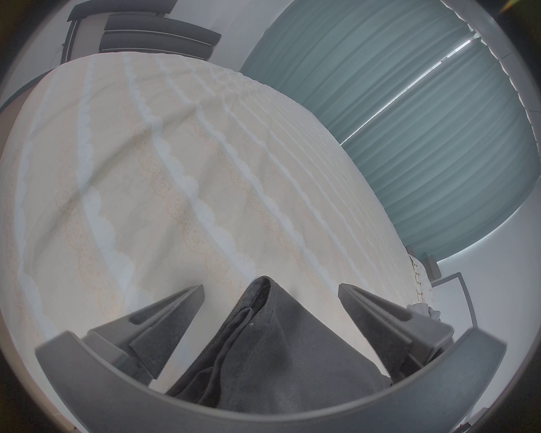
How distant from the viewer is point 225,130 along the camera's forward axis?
0.192m

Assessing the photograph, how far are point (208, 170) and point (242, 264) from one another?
9.9 centimetres

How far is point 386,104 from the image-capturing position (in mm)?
830

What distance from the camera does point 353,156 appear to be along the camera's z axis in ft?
3.889

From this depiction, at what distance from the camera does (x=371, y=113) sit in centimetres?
93.7

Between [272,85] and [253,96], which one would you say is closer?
[253,96]

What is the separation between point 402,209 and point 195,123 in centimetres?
158.1

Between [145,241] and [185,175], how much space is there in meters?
0.069

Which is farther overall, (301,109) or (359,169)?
(359,169)

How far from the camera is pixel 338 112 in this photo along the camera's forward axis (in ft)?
3.601

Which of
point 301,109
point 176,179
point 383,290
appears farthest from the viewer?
point 301,109

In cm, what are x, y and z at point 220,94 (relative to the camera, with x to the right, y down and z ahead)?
(-10.3, -25.1, 23.8)

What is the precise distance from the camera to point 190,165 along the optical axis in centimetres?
13.1

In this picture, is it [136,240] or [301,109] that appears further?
[301,109]

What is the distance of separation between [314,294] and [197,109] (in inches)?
11.56

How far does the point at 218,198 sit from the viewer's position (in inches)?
5.33

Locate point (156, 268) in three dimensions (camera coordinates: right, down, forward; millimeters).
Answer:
(-75, 34, 79)

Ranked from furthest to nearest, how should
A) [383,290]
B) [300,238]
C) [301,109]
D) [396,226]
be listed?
[396,226], [301,109], [383,290], [300,238]

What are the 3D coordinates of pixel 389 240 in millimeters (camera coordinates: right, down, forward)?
(551, 113, 561)

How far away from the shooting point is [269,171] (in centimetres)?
20.7

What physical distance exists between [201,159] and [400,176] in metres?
1.503

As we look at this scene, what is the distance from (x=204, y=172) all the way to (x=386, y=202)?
1519 millimetres

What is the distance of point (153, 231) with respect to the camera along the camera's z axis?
0.286 feet
